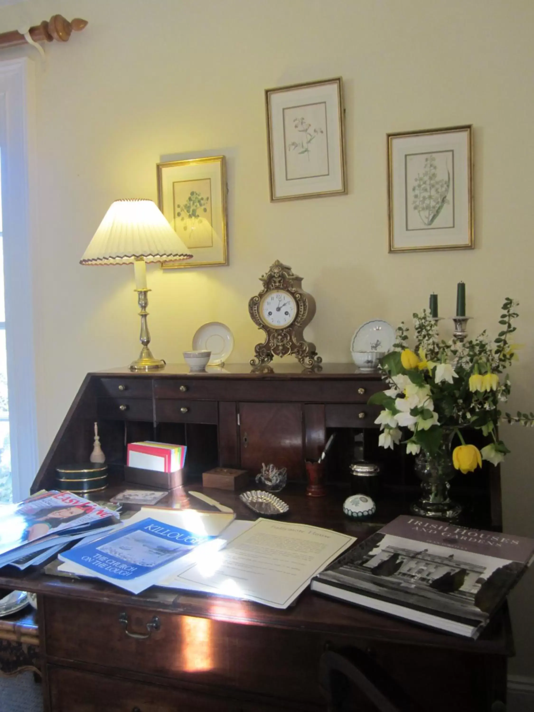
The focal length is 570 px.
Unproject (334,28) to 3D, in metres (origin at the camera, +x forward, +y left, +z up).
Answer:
(1.75, -0.21, 1.01)

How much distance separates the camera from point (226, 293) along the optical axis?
6.29 feet

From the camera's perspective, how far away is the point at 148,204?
1774mm

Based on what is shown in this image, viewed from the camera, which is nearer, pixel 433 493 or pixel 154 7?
pixel 433 493

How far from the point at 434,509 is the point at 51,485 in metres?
1.02

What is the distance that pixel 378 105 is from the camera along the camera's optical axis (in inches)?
67.7

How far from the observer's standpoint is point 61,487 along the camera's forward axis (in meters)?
1.58

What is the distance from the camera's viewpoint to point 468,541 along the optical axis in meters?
1.11

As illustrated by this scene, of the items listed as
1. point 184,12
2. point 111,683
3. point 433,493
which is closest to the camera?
point 111,683

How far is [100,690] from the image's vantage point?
1134mm

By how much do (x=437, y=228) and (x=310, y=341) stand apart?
1.68 feet

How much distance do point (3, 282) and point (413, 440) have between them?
1690 millimetres

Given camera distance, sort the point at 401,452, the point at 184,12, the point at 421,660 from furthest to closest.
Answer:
the point at 184,12, the point at 401,452, the point at 421,660

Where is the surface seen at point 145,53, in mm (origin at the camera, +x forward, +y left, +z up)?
(1960, 420, 1046)

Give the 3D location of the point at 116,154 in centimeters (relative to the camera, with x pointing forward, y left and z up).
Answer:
(202, 54, 72)

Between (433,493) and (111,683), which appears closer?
(111,683)

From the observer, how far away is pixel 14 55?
212 centimetres

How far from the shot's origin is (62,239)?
210cm

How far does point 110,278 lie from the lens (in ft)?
6.72

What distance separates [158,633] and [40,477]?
66cm

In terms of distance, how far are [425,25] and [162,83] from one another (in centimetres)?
87

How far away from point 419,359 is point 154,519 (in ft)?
2.34

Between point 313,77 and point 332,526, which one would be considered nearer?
point 332,526
